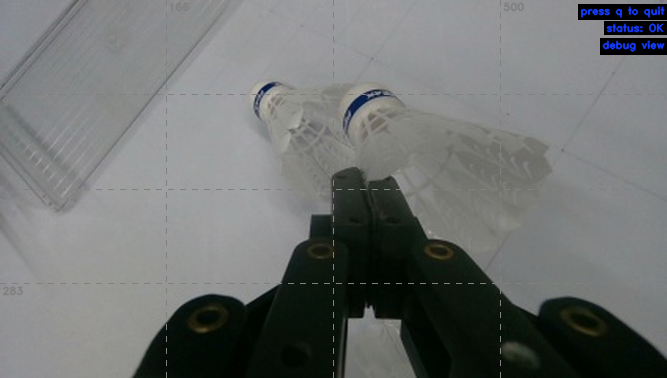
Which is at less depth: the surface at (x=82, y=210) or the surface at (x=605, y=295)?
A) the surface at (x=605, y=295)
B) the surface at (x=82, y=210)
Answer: A
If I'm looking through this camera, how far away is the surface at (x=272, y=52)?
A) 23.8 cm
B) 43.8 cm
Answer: A
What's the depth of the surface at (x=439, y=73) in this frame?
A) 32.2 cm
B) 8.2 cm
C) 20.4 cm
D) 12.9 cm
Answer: C
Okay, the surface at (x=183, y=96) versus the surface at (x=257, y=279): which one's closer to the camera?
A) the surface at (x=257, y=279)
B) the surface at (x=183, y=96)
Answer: A
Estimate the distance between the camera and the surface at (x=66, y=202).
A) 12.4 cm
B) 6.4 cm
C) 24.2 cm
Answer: C
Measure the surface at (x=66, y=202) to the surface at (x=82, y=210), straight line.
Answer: 1.5 cm
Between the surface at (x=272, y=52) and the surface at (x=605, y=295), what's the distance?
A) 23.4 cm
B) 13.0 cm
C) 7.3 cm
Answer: A
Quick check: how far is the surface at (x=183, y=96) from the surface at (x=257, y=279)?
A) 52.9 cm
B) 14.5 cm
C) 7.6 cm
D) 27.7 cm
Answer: B
